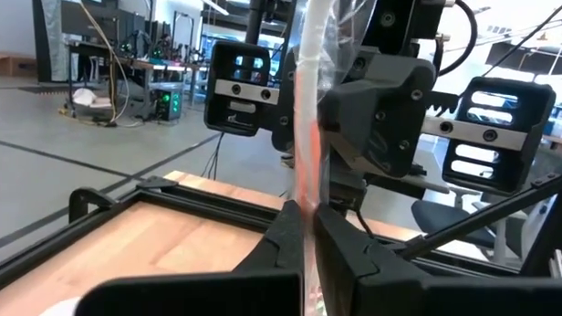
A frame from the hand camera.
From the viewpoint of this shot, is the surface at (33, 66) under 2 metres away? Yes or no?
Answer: no
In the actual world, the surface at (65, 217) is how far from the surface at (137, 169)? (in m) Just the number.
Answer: 0.98
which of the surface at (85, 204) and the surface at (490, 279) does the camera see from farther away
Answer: surface at (85, 204)
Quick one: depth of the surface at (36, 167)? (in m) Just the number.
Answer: 2.43
